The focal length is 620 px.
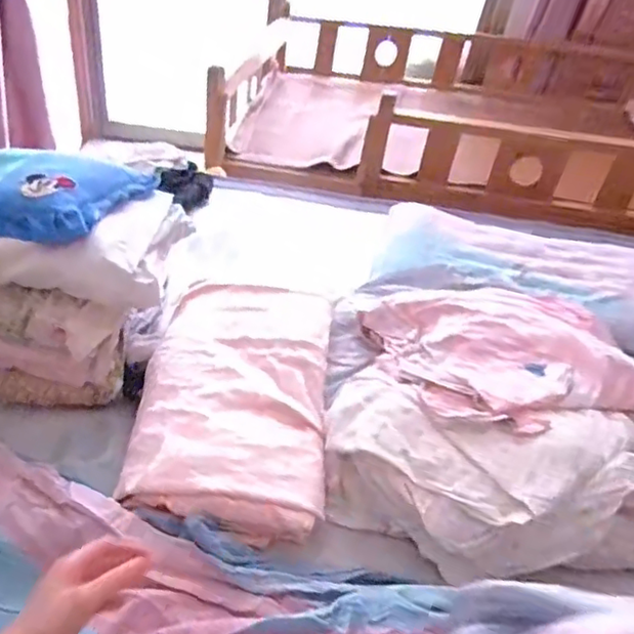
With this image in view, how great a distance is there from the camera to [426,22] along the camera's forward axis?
105.13 inches

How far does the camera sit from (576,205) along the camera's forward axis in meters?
1.915

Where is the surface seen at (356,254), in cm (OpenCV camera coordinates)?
(8.1, -13.2, 149.9)

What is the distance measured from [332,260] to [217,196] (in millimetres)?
393

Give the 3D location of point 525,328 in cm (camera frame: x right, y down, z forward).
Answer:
(31.8, 2.7, 105.4)

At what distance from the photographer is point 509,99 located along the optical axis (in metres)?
2.720

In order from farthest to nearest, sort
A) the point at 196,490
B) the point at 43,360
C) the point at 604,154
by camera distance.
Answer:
1. the point at 604,154
2. the point at 43,360
3. the point at 196,490

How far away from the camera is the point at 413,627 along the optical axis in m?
0.694

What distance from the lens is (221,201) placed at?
1651mm

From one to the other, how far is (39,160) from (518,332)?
2.643 feet

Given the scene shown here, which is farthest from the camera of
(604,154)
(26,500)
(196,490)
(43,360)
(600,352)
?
(604,154)

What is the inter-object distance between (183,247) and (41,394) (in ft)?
1.950

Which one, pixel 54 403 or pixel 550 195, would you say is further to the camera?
pixel 550 195

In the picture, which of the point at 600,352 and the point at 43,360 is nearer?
the point at 43,360

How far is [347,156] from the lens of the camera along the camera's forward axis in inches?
76.95

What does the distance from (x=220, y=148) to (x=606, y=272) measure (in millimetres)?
1126

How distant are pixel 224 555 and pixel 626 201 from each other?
1564mm

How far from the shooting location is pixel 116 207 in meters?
1.014

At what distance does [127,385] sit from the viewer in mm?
995

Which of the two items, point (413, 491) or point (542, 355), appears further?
point (542, 355)

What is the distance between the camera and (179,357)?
96.8 cm

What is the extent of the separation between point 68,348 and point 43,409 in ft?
0.419

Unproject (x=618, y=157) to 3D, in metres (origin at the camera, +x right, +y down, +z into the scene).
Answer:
(0.754, -0.388, 1.852)
